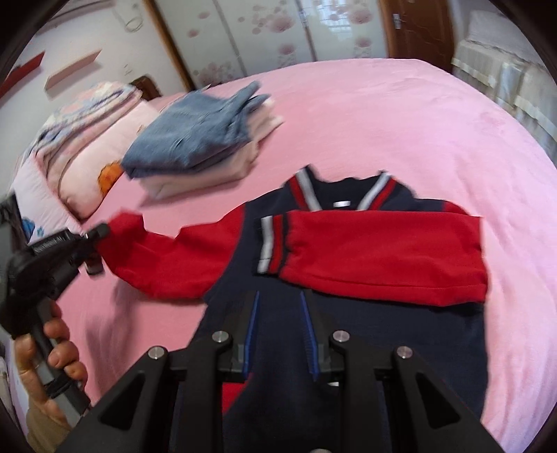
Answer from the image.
I want to know how far the cuff seen at x=271, y=228 is from the camera. 24.0 centimetres
What is the true length of the cuff seen at x=271, y=228, not its size in pixels? 6.8 centimetres
